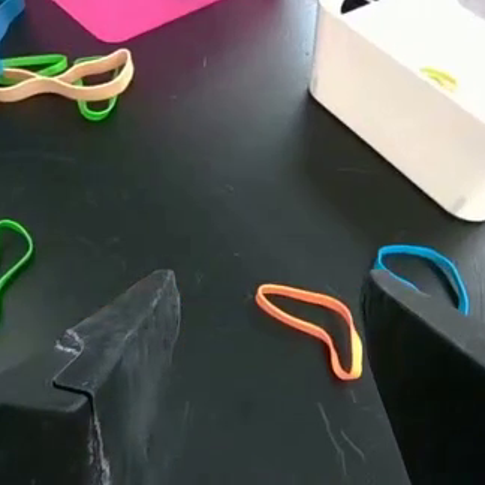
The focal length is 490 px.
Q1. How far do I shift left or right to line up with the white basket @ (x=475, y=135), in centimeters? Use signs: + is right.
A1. +13.3

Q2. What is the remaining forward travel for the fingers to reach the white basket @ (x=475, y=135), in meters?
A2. 0.188

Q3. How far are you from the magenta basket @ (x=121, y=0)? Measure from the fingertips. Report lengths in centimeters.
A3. 35.2

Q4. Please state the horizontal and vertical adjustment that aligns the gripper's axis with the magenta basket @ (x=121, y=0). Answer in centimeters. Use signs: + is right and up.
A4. [-9.9, +7.7]

